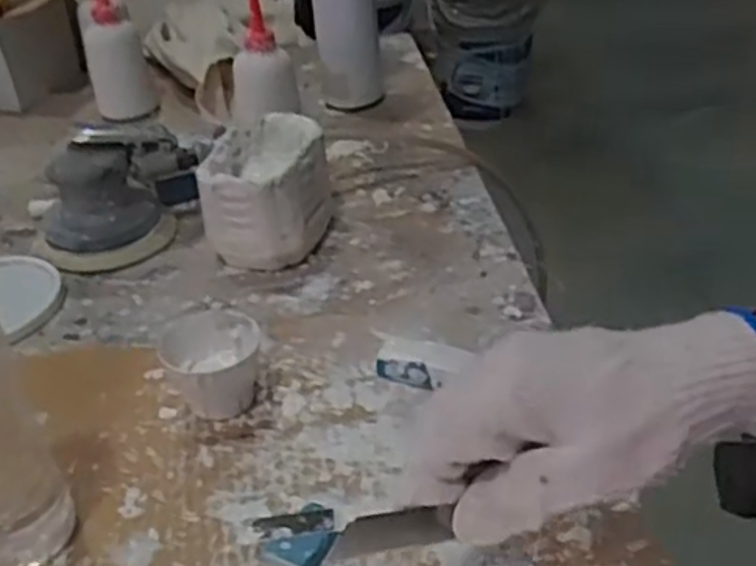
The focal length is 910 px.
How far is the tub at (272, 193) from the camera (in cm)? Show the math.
Edge pixels: (267, 115), (266, 272)
True span ~ 12.6 cm
Apparent span = sqrt((267 - 266)**2 + (272 - 115)**2) = 157 px
Distance from the camera = focal length * true span / apparent span = 910 * 12.6 / 157 = 73.0 cm
